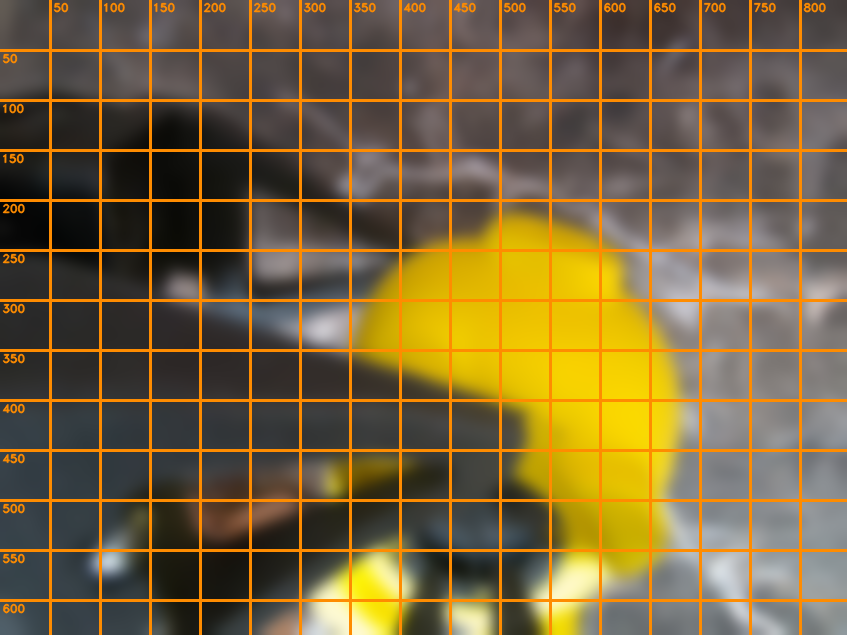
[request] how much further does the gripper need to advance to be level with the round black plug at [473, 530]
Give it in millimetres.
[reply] 12 millimetres
